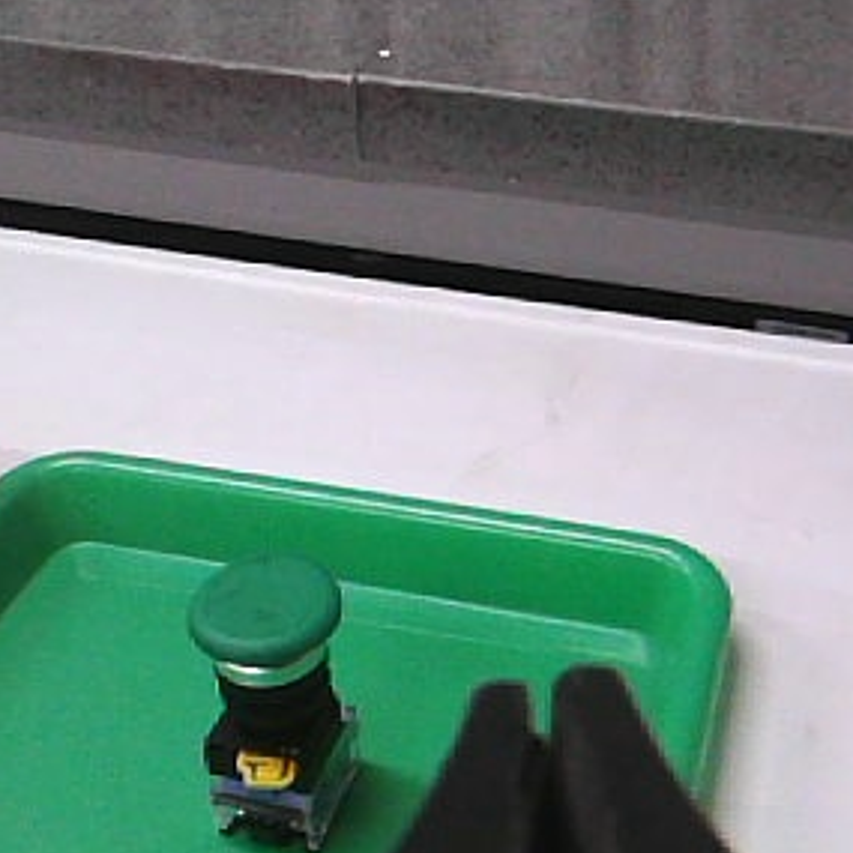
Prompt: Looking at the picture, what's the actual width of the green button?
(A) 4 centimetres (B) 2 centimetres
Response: A

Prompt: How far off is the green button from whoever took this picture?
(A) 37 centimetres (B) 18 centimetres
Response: A

